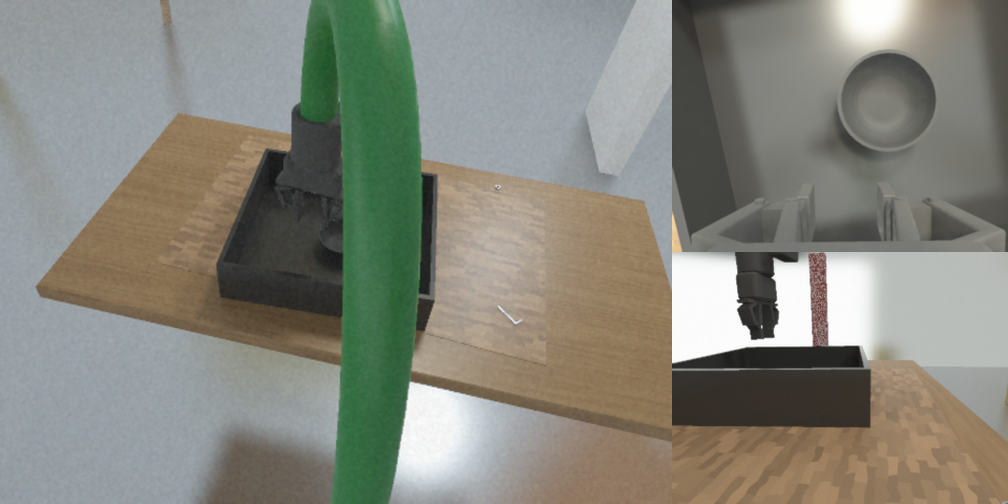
I'm wondering how far the bin seen at 792,126 is from the bowl seen at 888,100.
Options: 3.4 cm | 9.5 cm | 5.7 cm
9.5 cm
Report the depth value at the spot at 817,132.
Options: 23.9 cm | 51.6 cm
23.9 cm
Camera-to-bin seen at 792,126 range?
Options: 23.9 cm | 45.4 cm
23.9 cm
